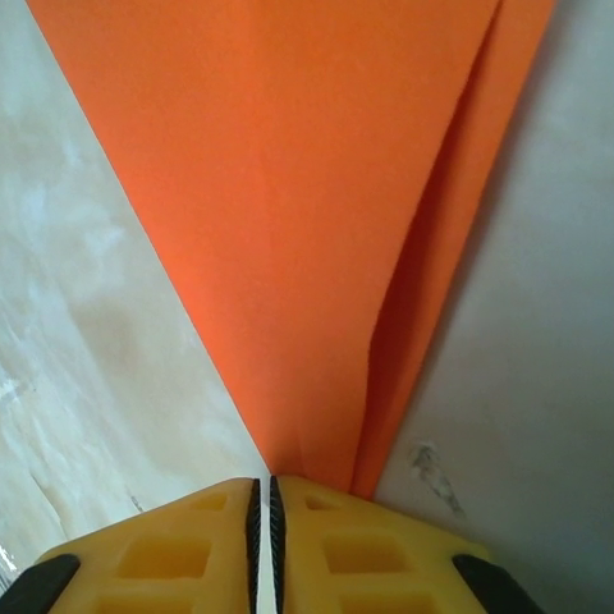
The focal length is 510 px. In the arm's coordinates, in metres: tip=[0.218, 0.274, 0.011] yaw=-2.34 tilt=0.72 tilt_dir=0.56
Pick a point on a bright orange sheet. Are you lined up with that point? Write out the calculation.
Bright orange sheet: at (269, 133)
Where the gripper would land, going straight down: (277, 495)
Gap right in the image ≈ 0.001 m
Gap up in the image ≈ 0.065 m
Image right, in the arm's axes = (cos(yaw), sin(yaw)) = (cos(-2.34), sin(-2.34)) = (-0.696, -0.718)
Image up, in the arm's axes = (-sin(yaw), cos(yaw)) = (0.718, -0.696)
Move = gap right × image right + gap up × image up = 0.001 × (-0.696, -0.718) + 0.065 × (0.718, -0.696) = (0.046, -0.046) m
Goal = tip + move = (0.218, 0.274) + (0.046, -0.046) = (0.264, 0.228) m
Length of the move = √(0.046² + (-0.046)²) = 0.065 m
Lined up (within 0.02 m)? 0.065 ≥ 0.02, so no
